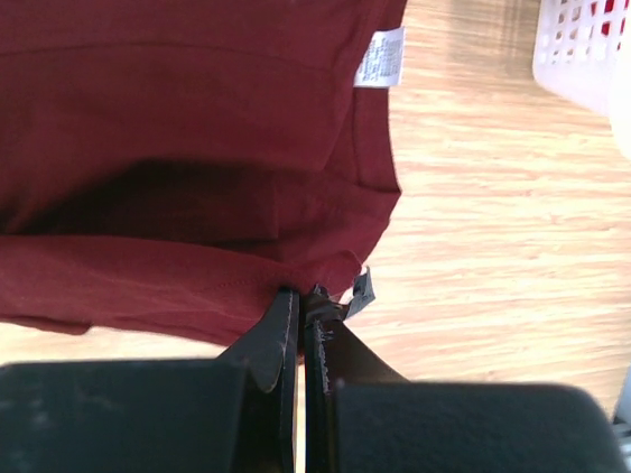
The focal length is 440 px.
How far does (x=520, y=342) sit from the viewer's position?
0.38 m

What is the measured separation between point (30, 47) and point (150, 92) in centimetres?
5.7

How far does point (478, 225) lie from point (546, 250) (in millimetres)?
73

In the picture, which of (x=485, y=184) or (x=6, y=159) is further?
(x=485, y=184)

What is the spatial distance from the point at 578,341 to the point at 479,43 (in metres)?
0.28

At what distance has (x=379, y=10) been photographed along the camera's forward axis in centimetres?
24.5

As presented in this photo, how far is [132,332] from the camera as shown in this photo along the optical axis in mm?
274

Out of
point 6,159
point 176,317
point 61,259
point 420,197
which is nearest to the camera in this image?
point 61,259

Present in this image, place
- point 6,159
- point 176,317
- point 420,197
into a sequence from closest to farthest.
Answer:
point 6,159
point 176,317
point 420,197

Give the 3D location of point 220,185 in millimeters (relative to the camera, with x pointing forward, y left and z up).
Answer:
(253, 55, 29)

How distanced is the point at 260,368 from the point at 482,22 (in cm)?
27.8

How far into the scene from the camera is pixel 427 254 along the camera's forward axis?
1.050 ft

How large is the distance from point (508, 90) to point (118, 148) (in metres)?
0.25

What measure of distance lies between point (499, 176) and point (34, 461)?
0.33m

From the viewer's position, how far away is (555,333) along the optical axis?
386 mm

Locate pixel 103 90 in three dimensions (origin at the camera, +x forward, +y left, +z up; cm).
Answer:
(22.4, 10.9, 7.5)

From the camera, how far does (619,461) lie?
0.03 m

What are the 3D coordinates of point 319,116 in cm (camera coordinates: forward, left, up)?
(25.4, -0.3, 6.9)

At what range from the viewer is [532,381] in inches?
16.38

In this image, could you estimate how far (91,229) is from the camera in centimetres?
24.0

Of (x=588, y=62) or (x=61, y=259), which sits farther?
(x=588, y=62)

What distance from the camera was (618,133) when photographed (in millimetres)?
206

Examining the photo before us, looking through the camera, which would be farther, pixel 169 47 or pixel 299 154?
pixel 299 154
